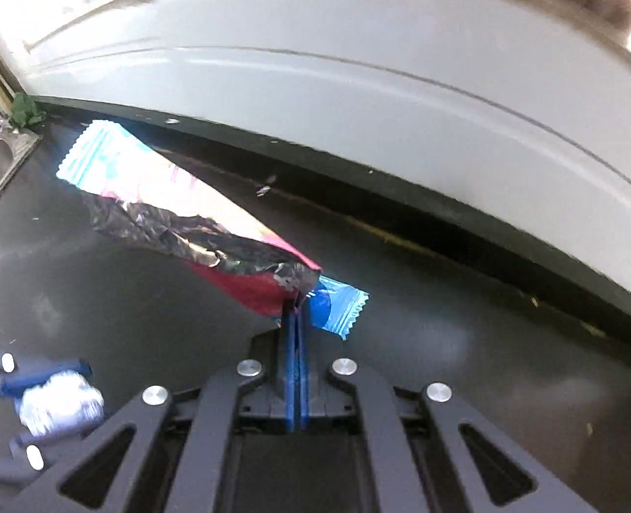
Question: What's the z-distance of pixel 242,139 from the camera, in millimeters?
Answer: 210 mm

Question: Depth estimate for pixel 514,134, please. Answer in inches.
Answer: 4.4 in

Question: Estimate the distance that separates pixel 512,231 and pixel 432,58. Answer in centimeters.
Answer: 11.4 cm

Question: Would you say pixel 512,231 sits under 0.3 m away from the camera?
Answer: yep

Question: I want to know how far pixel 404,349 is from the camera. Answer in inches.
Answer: 6.8 in

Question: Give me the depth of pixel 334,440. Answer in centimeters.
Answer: 15.2 cm

